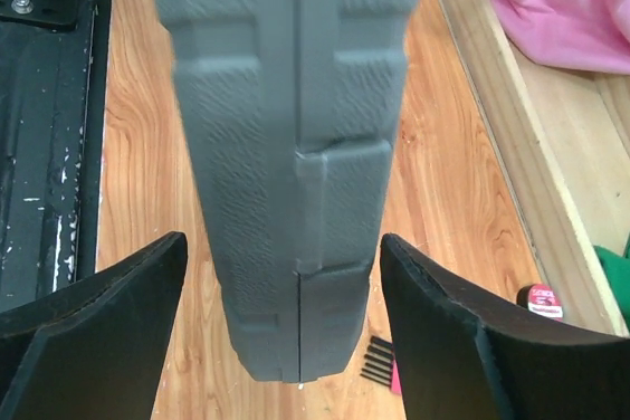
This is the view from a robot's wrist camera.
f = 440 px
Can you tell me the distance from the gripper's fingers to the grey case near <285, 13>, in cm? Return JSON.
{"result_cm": 9}

